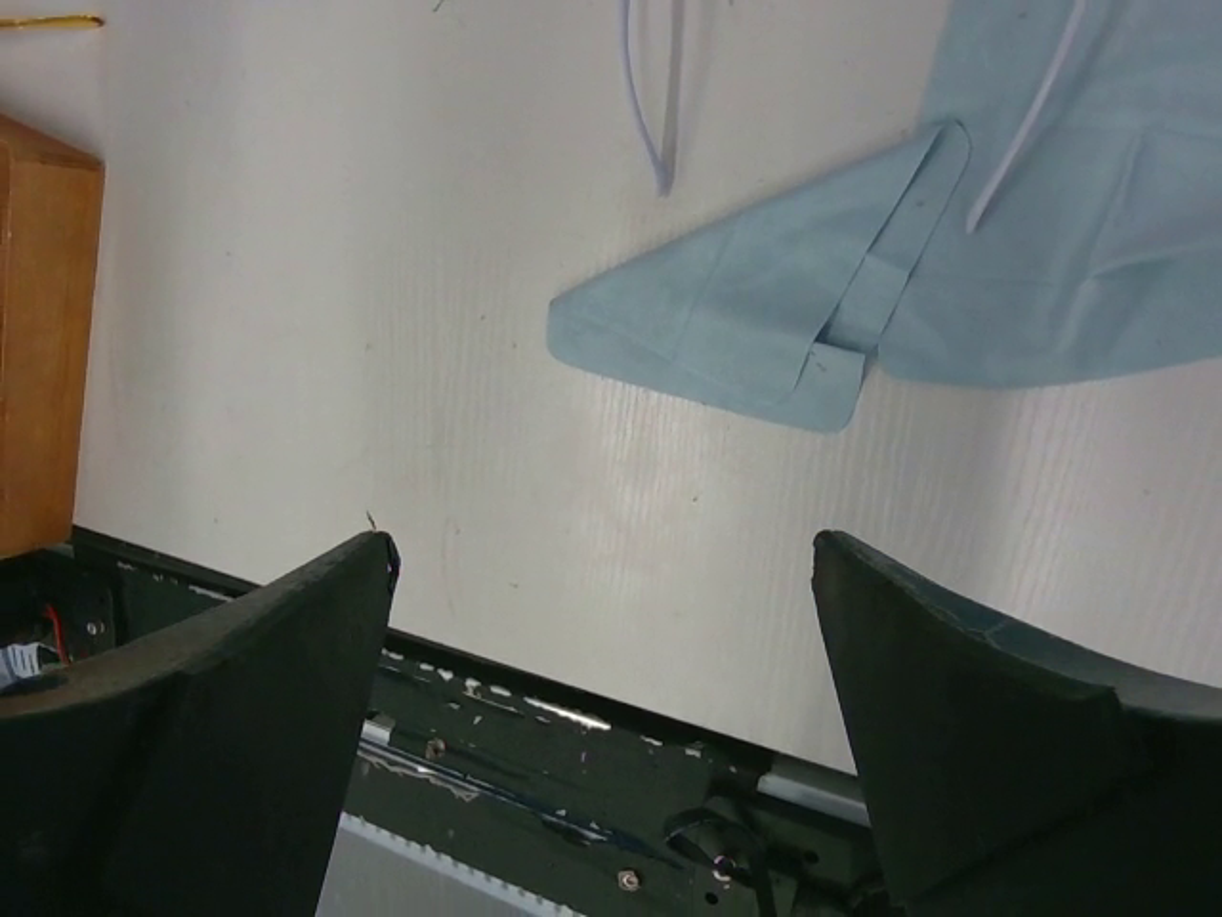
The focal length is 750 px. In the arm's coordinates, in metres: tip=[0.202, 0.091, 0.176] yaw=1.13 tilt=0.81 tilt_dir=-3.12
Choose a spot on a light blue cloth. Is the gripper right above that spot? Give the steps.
Light blue cloth: at (1089, 272)
Where the gripper would land: (779, 432)
Gap right in the image ≈ 0.100 m
Gap up in the image ≈ 0.060 m
Image right, in the arm's axes = (cos(yaw), sin(yaw)) = (cos(1.13), sin(1.13)) = (0.427, 0.904)
Image up, in the arm's axes = (-sin(yaw), cos(yaw)) = (-0.904, 0.427)
Move = gap right × image right + gap up × image up = 0.100 × (0.427, 0.904) + 0.060 × (-0.904, 0.427) = (-0.012, 0.116) m
Target = tip + move = (0.202, 0.091) + (-0.012, 0.116) = (0.190, 0.207) m
Length of the move = √((-0.012)² + 0.116²) = 0.117 m
Lined up (within 0.02 m)? 0.117 ≥ 0.02, so no
